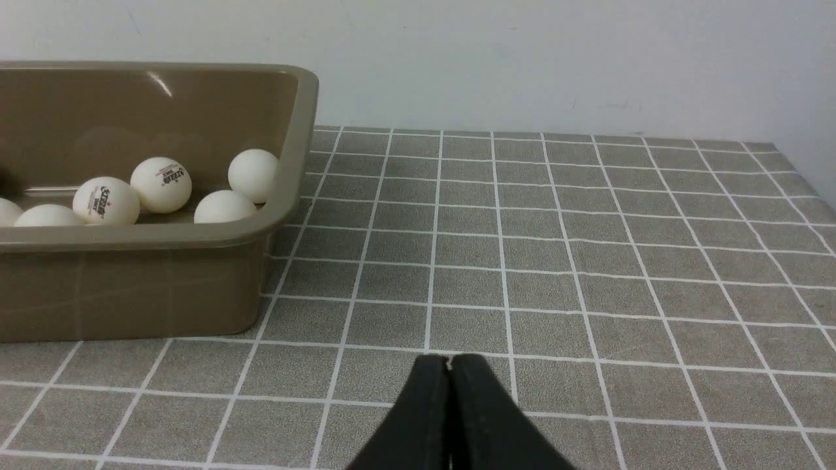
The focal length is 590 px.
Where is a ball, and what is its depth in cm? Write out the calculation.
Position in the image: (160, 180)
Opposite edges: (148, 159), (175, 210)
Apparent size = √((175 - 148)² + (210 - 159)²) = 58 px
Real size ≈ 4.1 cm
Distance = focal length · real size / apparent size = 590 · 4.1 / 58 = 41.7 cm
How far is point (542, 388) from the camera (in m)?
0.32
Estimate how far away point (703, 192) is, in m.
0.49
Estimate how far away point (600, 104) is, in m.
0.57
